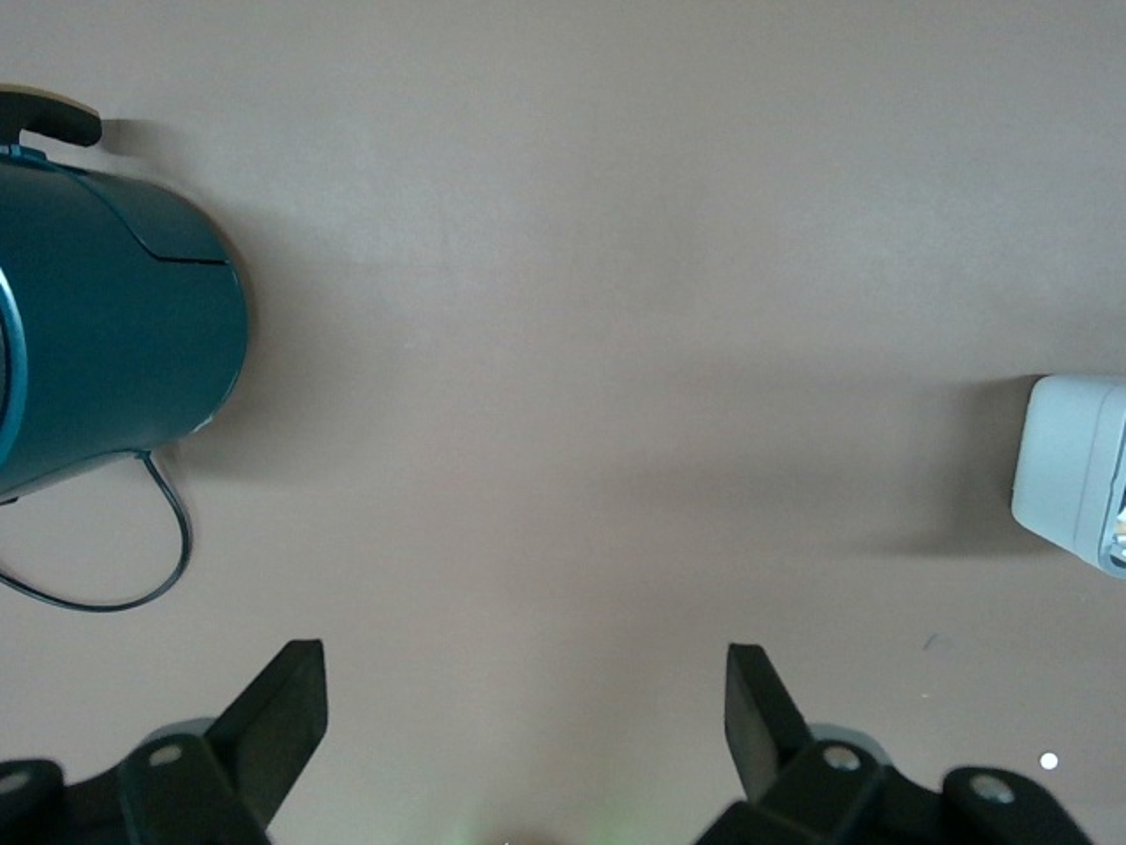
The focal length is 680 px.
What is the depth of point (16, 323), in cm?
34.9
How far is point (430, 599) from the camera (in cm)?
64.9
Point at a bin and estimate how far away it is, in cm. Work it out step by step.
Pixel: (1072, 465)
Edge pixels: (1068, 375), (1068, 551)
Size in pixels = 551 − 375 = 176 px
True size ≈ 14.7 cm
Distance from the camera = focal length × true size ÷ size in pixels = 680 × 14.7 ÷ 176 = 56.8 cm
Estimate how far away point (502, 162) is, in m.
0.57
